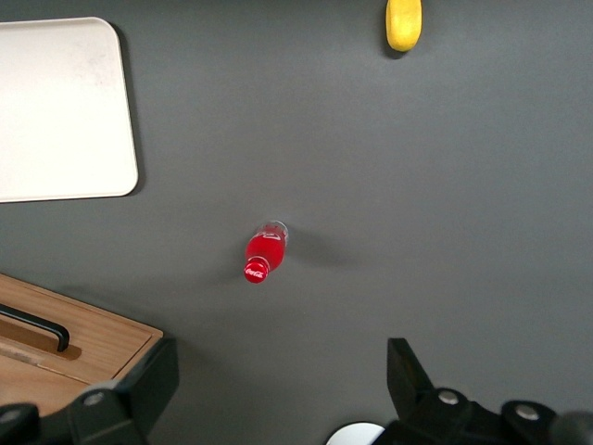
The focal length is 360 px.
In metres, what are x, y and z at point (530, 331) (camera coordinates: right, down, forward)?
(0.416, 0.196, 0.640)

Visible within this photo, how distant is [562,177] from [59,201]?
84.3 cm

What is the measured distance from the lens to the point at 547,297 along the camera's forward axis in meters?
0.63

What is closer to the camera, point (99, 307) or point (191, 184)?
point (191, 184)

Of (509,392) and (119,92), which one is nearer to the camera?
(119,92)

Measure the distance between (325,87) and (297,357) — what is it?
47.1cm

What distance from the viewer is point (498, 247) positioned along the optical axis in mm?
609

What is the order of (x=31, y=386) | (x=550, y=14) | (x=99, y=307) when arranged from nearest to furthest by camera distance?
(x=31, y=386) → (x=550, y=14) → (x=99, y=307)

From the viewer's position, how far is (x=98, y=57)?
0.55 m

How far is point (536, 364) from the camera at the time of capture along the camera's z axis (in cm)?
65.3

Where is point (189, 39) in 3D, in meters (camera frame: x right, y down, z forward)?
(-0.171, -0.283, 0.545)

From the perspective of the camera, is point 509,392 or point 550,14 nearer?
point 550,14

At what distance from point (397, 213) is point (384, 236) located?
4.5 cm

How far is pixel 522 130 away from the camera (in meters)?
0.57

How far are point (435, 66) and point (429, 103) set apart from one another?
0.06 m

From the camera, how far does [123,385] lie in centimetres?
10.8

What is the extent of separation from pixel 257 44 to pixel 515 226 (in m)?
0.52

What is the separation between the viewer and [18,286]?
61.9 centimetres

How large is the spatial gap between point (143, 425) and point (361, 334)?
1.877 feet

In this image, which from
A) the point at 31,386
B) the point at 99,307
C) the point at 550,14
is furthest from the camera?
the point at 99,307

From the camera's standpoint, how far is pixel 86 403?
95 millimetres

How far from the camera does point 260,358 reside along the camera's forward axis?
2.150ft

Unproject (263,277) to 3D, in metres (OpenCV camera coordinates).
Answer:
(-0.048, 0.071, 0.467)
